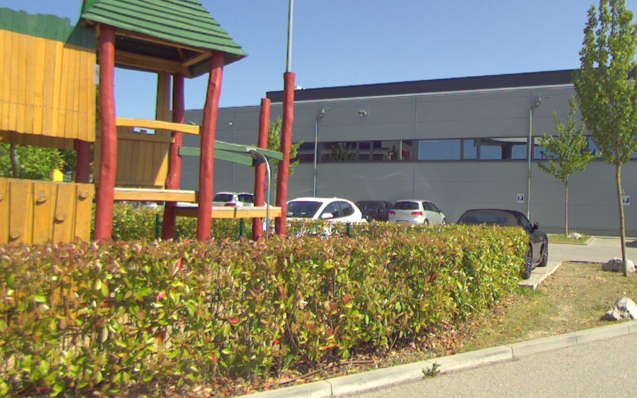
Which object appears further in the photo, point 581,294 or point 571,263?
point 571,263

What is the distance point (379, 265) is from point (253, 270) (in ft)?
3.64

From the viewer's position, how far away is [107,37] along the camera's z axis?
6.42 m

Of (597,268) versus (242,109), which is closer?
(597,268)

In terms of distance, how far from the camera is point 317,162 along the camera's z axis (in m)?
31.1

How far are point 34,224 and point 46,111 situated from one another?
3.85ft

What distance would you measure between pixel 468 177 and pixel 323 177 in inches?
333

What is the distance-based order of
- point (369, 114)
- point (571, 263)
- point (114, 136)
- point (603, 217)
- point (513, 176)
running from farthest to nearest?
point (369, 114), point (513, 176), point (603, 217), point (571, 263), point (114, 136)

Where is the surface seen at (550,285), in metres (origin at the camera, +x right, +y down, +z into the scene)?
(4.08, 1.46, 9.01)

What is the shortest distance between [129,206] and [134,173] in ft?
17.3

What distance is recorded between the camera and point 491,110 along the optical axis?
85.1 feet

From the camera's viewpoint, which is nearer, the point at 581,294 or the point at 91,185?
the point at 91,185

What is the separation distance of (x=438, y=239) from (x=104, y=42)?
4.23m

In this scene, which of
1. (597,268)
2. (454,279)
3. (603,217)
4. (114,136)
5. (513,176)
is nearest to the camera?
(454,279)

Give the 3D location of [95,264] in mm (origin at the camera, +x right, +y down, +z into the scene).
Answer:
(-1355, 392, 3530)

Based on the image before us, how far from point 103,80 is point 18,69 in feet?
2.56

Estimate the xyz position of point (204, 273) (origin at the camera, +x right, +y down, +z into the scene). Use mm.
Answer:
(-849, 547, 4258)

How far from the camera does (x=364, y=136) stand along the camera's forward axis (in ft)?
97.4

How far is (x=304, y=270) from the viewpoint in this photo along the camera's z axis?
14.5 feet

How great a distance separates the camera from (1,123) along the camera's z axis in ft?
19.7

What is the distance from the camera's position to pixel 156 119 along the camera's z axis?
8.13 m

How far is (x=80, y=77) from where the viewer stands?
6.32 meters

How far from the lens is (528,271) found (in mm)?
10560
